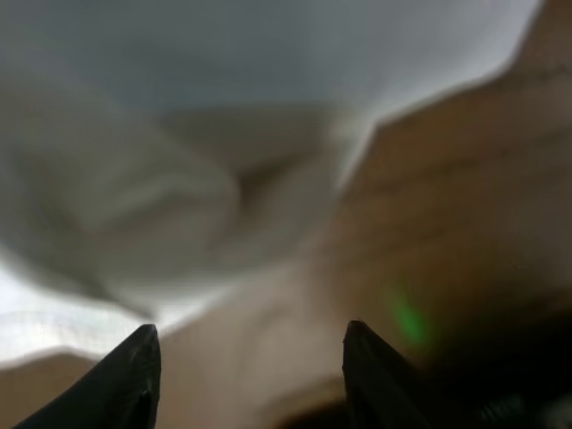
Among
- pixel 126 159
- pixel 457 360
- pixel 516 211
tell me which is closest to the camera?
pixel 126 159

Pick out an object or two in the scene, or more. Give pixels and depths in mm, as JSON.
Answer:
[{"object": "blurred white cloth", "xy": [99, 203], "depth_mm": 95}]

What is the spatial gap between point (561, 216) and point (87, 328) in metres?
0.175

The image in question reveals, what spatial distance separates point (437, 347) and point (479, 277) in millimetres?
43

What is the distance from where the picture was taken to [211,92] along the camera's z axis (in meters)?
0.088

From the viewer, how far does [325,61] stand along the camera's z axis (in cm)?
9.3

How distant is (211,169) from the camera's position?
0.099m

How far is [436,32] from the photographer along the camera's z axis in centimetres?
9.8

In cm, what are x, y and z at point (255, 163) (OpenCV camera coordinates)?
(-0.8, -1.3, 10.3)

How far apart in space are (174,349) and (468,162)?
4.62 inches

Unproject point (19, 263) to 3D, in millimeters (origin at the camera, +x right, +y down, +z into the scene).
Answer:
(-72, 13, 97)

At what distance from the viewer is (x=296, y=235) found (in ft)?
0.398

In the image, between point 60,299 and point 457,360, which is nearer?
point 60,299

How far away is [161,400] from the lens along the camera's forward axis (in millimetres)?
151

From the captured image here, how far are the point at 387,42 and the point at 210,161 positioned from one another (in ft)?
0.170

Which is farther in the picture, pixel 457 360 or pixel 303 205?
pixel 457 360

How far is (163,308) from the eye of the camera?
0.121 meters

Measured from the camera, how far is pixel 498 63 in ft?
0.358
